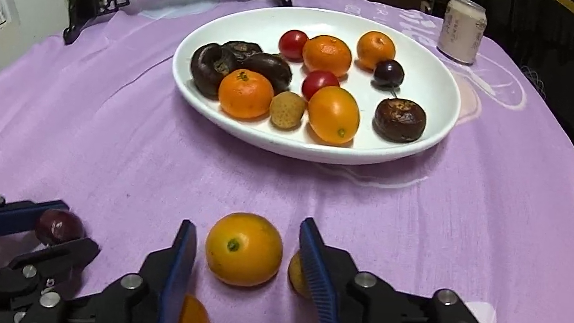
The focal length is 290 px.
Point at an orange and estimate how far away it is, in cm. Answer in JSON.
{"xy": [243, 244], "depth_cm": 11.5}
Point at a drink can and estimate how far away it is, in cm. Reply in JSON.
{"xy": [464, 22], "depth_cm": 27.1}
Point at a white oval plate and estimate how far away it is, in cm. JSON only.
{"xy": [428, 83], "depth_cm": 22.8}
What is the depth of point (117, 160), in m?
0.192
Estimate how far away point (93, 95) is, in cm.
25.3
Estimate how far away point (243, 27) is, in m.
0.302
